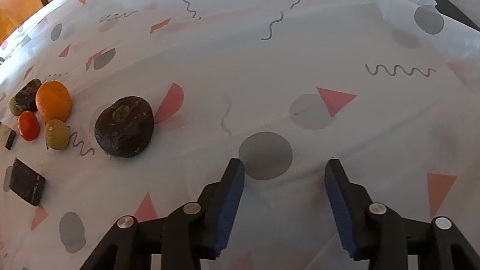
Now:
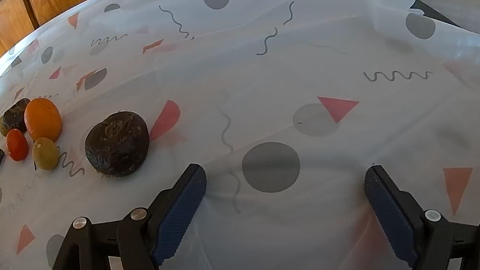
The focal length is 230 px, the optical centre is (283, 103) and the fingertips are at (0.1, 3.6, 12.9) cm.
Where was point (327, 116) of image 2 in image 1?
[323, 109]
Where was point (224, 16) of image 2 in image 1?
out of view
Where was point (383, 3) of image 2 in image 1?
out of view
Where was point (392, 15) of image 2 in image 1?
[401, 7]
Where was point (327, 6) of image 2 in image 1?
out of view
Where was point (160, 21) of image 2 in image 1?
out of view
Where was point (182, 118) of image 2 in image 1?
[186, 102]
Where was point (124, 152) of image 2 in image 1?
[130, 136]
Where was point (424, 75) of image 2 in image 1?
[427, 72]
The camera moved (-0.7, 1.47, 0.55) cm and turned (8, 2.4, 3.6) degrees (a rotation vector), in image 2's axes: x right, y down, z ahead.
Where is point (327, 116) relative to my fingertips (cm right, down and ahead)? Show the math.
Match in image 1: (323, 109)
Lens distortion: small
Corrected for the turn = (323, 109) rotated by (-8, -2.4, -3.6) degrees = (315, 139)
Shift in y = 139 - 116 = 23 px
Pixels from centre = 139 - 103 = 36 px
Depth = (focal length * move down - pixels from centre * move ahead) / shift = (230 * 1.47 - 36 * 0.55) / 23 = (338.1 - 19.8) / 23 = 318.3 / 23 = 13.8 cm
Right of the camera = (x - centre x) * depth / focal length = (327 - 283) * 13.8 / 230 = 2.6 cm
Down from the camera = (y - centre y) * depth / focal length = (116 - 103) * 13.8 / 230 = 0.8 cm
Offset = (right, down, depth) - fingertips = (2.6, 0.8, 13.8) - (0.1, 3.6, 12.9) = (2.5, -2.8, 0.9) cm
Between the fingers? no
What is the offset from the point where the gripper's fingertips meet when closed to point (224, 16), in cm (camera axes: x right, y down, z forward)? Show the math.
Match in image 1: out of view, so can't triangulate
Estimated depth: about 22.6 cm
Right of the camera: about -6.3 cm
Down from the camera: about -9.2 cm
Offset = (right, down, depth) - fingertips = (-6.3, -9.2, 22.6) - (0.1, 3.6, 12.9) = (-6.4, -12.8, 9.7) cm
Between the fingers? no
